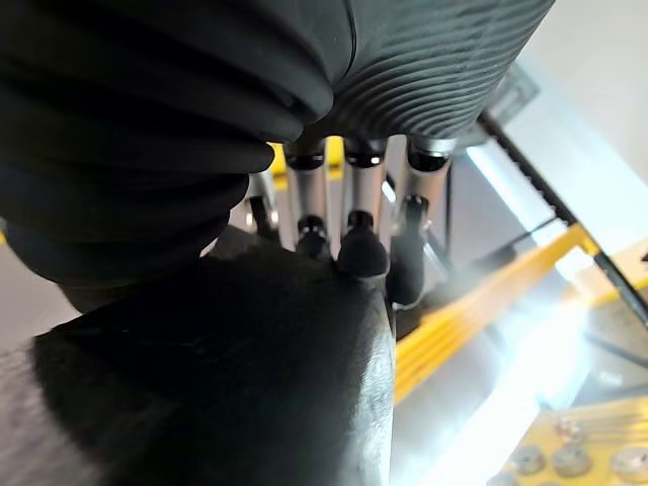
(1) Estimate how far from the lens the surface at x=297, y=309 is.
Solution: approximately 8.2 cm
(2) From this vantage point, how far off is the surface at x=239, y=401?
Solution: approximately 5.9 cm
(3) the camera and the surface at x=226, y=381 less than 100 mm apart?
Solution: yes
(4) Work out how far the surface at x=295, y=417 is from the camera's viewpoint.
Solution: approximately 6.0 cm
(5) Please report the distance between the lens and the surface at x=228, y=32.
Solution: approximately 4.4 cm
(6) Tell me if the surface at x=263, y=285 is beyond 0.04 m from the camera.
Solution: yes
